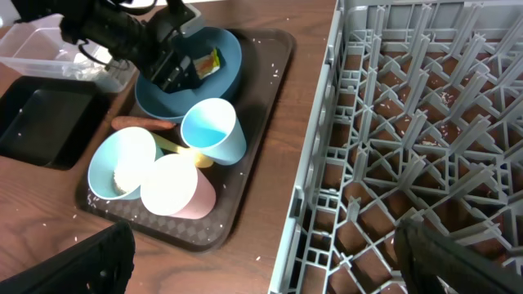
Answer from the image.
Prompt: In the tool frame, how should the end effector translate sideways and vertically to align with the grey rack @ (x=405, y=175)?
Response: 161 mm to the right / 81 mm down.

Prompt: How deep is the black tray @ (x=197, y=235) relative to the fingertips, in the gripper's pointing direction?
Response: 211 mm.

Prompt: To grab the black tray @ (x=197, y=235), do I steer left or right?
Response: Left.

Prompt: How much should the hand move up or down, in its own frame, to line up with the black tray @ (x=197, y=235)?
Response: 196 mm down.

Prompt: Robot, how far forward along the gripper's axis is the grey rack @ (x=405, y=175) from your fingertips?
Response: 181 mm.

